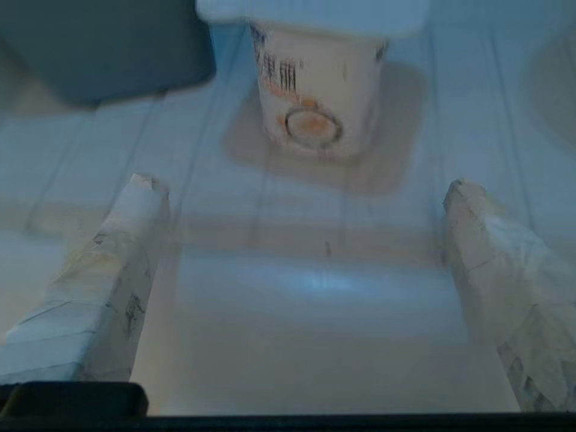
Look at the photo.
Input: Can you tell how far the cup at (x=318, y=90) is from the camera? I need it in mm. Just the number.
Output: 129
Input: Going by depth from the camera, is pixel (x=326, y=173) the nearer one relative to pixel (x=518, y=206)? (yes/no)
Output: No
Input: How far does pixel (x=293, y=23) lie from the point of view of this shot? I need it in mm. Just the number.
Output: 114
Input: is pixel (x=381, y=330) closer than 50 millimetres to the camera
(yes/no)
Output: No
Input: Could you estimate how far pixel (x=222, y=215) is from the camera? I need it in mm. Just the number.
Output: 144
